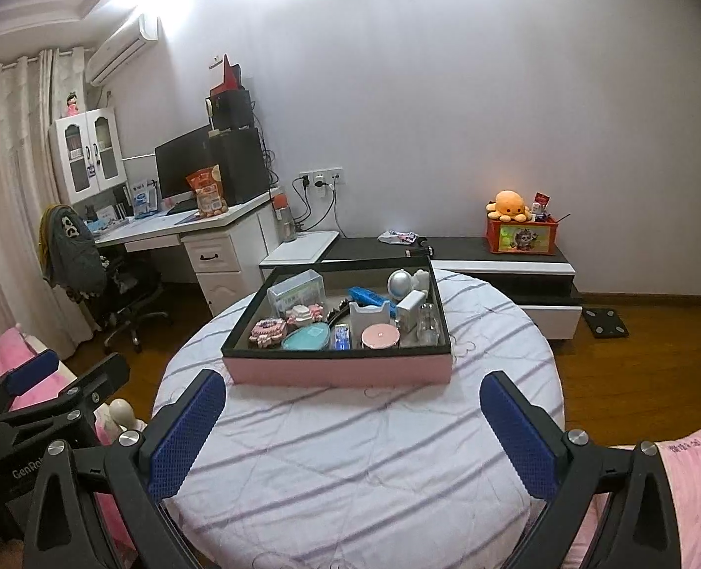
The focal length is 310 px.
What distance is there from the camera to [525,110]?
1.107 metres

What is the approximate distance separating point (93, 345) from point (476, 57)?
3.091 meters

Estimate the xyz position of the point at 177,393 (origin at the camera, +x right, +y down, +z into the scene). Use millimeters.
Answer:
(-243, 153, 361)

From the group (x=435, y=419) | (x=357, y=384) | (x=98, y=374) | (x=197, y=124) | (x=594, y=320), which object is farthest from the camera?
(x=197, y=124)

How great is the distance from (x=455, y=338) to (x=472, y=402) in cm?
11.3

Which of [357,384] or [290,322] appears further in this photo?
[290,322]

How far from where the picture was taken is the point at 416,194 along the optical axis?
147.6 cm

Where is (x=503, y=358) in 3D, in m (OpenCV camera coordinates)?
(0.196, 0.094, 0.347)

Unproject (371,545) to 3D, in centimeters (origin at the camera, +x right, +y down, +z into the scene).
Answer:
(1.7, 21.2, 18.0)

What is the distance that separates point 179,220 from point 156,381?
0.882 metres

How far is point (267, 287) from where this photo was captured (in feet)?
1.677

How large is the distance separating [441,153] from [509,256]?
58.9 centimetres

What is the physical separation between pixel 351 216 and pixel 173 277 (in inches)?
65.27

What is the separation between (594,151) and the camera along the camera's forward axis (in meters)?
1.070

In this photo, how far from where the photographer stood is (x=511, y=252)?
126.3cm

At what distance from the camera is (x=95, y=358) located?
5.192 ft

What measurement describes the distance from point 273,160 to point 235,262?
656 millimetres

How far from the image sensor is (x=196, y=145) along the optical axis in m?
1.450

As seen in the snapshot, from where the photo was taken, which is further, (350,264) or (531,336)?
(350,264)

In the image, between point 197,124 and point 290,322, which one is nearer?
point 290,322

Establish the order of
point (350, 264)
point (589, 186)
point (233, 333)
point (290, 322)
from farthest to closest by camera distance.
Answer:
point (589, 186)
point (350, 264)
point (290, 322)
point (233, 333)

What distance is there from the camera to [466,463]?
23.6 centimetres

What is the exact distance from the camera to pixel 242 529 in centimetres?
19.7
